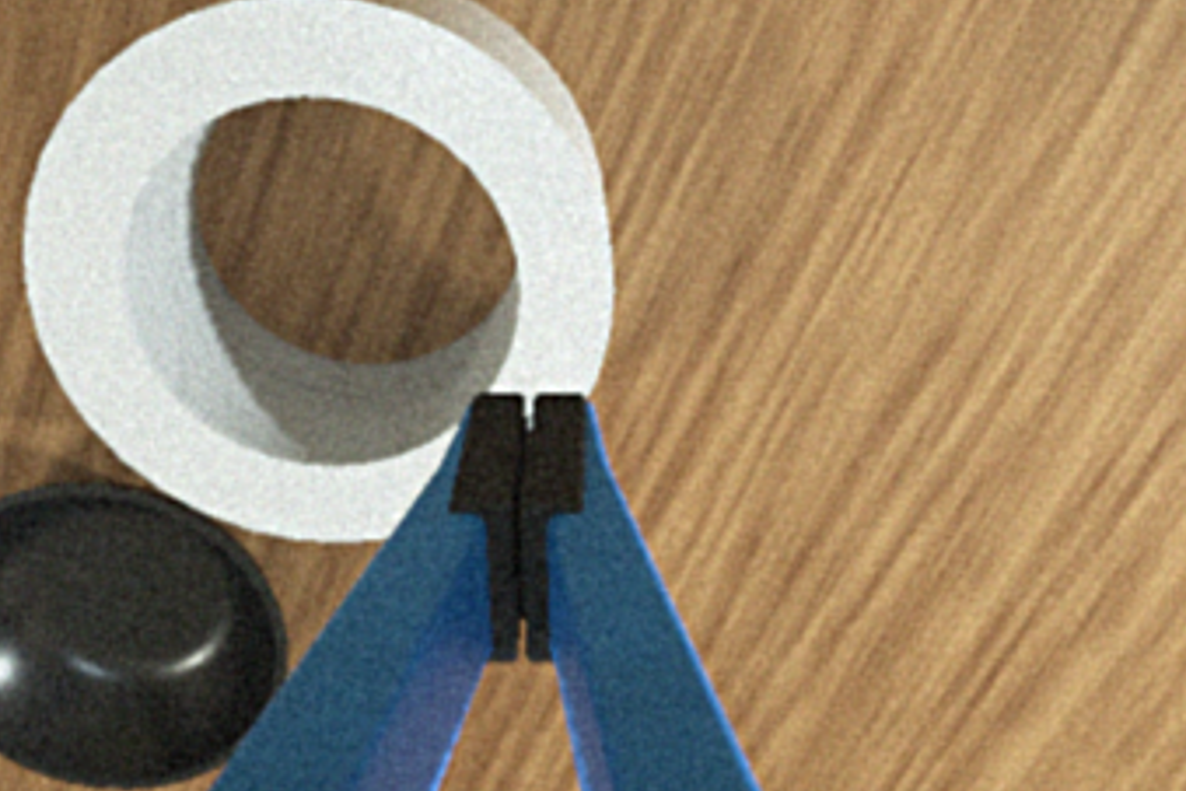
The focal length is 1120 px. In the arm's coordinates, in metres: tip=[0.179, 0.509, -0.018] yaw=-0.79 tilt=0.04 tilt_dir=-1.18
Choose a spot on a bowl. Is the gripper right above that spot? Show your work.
Bowl: at (99, 635)
Going straight down, the gripper lands at: (538, 303)
Offset right in the picture ≈ -0.118 m
Offset up in the picture ≈ -0.109 m
Picture right, in the arm's axes = (cos(yaw), sin(yaw)) = (cos(-0.79), sin(-0.79)) = (0.704, -0.710)
Picture up, in the arm's axes = (-sin(yaw), cos(yaw)) = (0.710, 0.704)
Move = offset right × picture right + offset up × picture up = -0.118 × (0.704, -0.710) + (-0.109) × (0.710, 0.704) = (-0.160, 0.007) m
Target = tip + move = (0.179, 0.509) + (-0.160, 0.007) = (0.019, 0.516) m
Length of the move = √((-0.160)² + 0.007²) = 0.160 m
Lined up (within 0.02 m)? 0.160 ≥ 0.02, so no
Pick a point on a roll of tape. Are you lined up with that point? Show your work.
Roll of tape: at (201, 348)
Going straight down, the gripper lands at: (538, 303)
Offset right in the picture ≈ -0.073 m
Offset up in the picture ≈ -0.017 m
Picture right, in the arm's axes = (cos(yaw), sin(yaw)) = (cos(-0.79), sin(-0.79)) = (0.704, -0.710)
Picture up, in the arm's axes = (-sin(yaw), cos(yaw)) = (0.710, 0.704)
Move = offset right × picture right + offset up × picture up = -0.073 × (0.704, -0.710) + (-0.017) × (0.710, 0.704) = (-0.063, 0.040) m
Target = tip + move = (0.179, 0.509) + (-0.063, 0.040) = (0.116, 0.549) m
Length of the move = √((-0.063)² + 0.040²) = 0.075 m
Lined up (within 0.02 m)? 0.075 ≥ 0.02, so no
